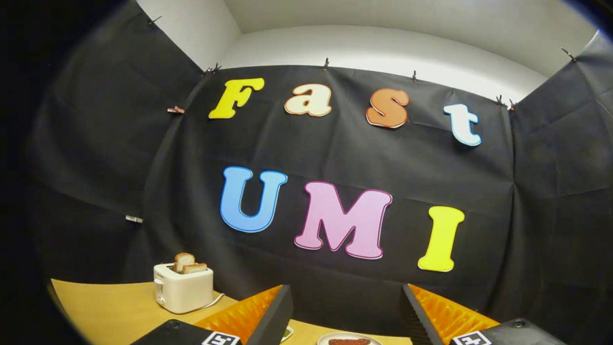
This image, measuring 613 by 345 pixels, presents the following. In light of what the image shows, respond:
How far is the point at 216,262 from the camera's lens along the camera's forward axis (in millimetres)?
910

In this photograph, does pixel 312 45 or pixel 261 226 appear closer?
pixel 261 226

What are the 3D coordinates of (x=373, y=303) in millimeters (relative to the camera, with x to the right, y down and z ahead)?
(232, 563, 678)

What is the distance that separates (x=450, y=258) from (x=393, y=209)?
0.326 metres

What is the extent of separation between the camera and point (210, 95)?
53.28 inches

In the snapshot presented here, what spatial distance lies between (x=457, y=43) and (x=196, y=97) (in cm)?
198.1

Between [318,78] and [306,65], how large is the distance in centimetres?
26.6

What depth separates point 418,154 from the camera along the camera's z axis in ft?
2.794

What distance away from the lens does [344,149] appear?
0.944 meters

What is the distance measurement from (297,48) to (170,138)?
1127 millimetres

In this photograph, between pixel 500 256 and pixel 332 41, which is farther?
pixel 332 41

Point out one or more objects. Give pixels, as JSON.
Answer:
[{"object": "desk", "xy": [114, 313]}]

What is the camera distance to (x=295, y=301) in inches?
29.86

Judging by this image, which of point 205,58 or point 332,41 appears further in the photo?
point 205,58

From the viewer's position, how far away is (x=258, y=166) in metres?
1.023

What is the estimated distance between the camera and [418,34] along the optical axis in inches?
49.56

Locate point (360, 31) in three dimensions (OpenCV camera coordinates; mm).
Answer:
(337, -1297, 1386)

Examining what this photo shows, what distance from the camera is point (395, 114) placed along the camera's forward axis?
3.149 ft
